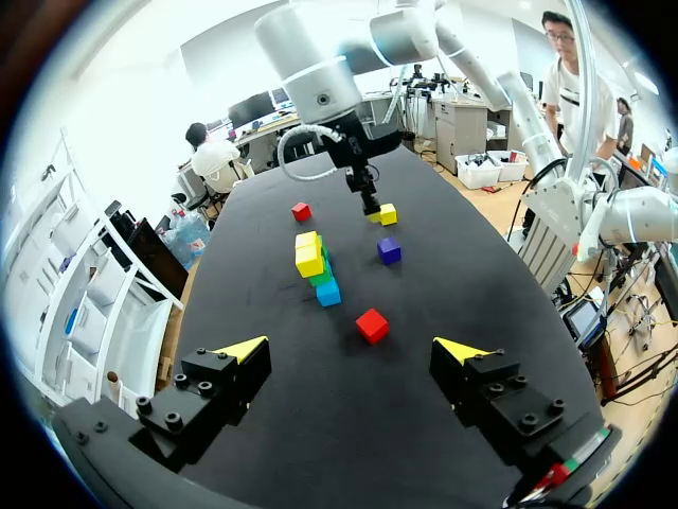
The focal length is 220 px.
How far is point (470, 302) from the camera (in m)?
0.292
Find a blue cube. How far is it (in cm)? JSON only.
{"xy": [328, 296], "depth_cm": 32.5}
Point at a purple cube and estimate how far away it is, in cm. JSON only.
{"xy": [387, 246], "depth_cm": 36.0}
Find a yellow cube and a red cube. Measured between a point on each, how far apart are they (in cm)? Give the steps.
Yellow cube: at (309, 257), depth ≈ 29.1 cm
Red cube: at (373, 326), depth ≈ 27.2 cm
Gap across the image ≈ 12.0 cm
Depth gap = 29.1 − 27.2 = 1.9 cm
Total distance = √(gap across the image² + depth gap²) = √(12.0² + 1.9²) = 12.1 cm
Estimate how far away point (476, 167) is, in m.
1.646
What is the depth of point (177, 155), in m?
2.111
